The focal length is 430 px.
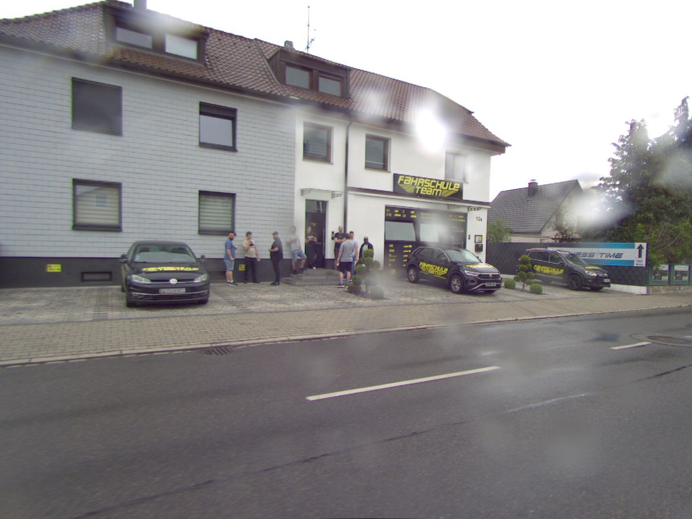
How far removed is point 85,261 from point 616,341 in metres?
14.1

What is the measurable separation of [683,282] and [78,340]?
24.4m

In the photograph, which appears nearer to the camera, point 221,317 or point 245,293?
point 221,317

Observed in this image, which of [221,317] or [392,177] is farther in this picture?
[392,177]

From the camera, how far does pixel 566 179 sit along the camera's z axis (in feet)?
126

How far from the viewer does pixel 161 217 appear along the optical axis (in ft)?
46.6

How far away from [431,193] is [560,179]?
25954 millimetres

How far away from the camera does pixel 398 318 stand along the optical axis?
9.76 metres

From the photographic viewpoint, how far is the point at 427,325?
30.6ft

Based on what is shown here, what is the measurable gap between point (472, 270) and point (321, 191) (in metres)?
6.56

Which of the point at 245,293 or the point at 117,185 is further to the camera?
the point at 117,185

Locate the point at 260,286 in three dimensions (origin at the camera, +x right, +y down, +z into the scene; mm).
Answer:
(-2722, 836, 13783)

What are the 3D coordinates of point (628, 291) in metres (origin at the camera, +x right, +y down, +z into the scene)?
(12.02, 1.32, 17.40)

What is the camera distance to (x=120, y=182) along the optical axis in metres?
13.6

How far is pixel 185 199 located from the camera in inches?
571

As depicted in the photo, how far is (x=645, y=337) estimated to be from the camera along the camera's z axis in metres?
8.13

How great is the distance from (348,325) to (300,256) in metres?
7.70

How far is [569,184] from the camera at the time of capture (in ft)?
124

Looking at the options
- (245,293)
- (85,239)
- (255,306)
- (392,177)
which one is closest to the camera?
(255,306)

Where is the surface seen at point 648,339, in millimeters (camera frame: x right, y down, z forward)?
(6024, 1521, 8096)

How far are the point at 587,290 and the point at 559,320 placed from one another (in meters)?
8.59

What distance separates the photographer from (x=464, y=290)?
15.1 meters

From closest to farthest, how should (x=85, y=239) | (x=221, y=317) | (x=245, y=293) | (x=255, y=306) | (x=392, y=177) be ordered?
(x=221, y=317) < (x=255, y=306) < (x=245, y=293) < (x=85, y=239) < (x=392, y=177)
